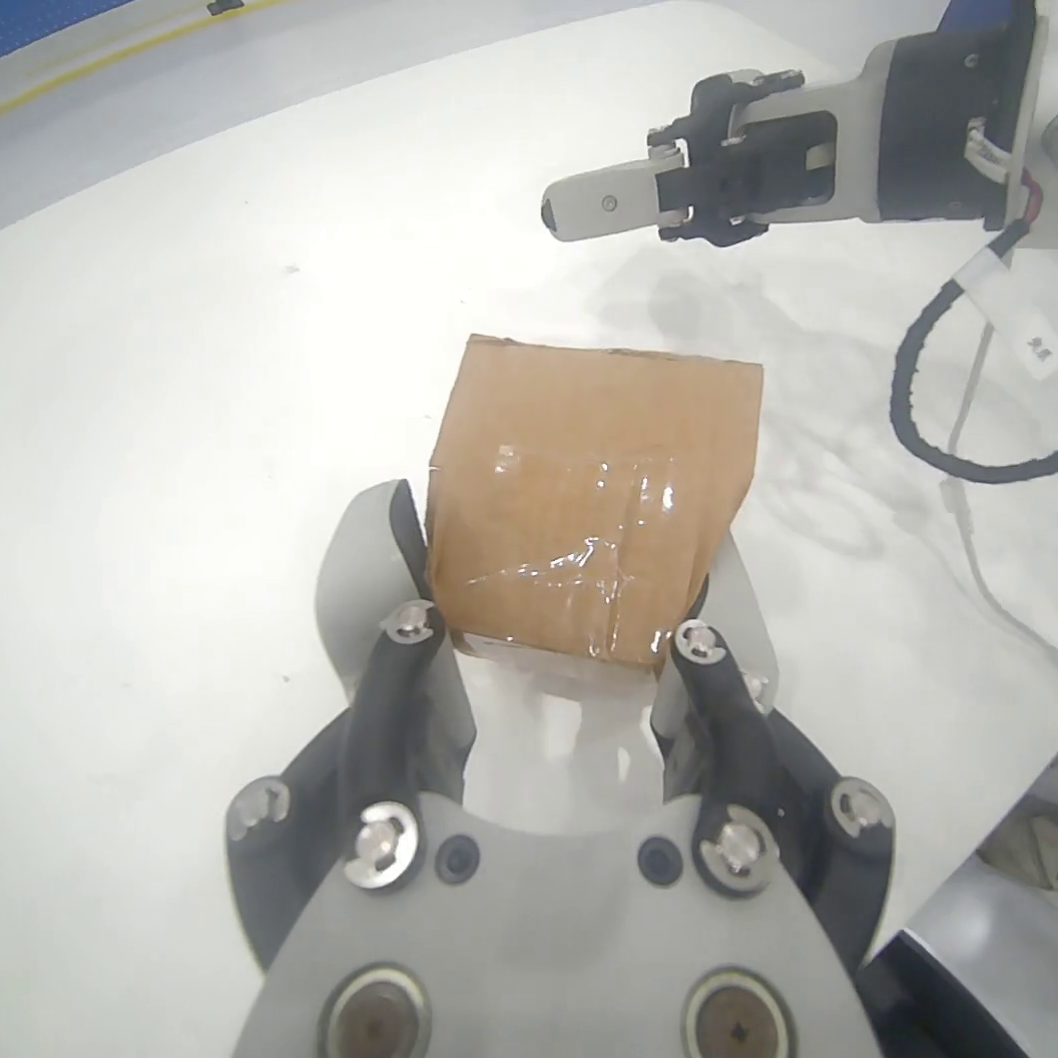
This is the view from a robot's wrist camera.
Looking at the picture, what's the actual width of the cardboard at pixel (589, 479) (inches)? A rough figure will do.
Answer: 3 inches
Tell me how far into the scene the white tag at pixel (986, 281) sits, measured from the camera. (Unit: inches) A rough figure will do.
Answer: 5 inches
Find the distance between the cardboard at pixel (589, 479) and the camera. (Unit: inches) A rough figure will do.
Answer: 5 inches
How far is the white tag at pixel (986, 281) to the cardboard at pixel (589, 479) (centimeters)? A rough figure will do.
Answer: 12 centimeters
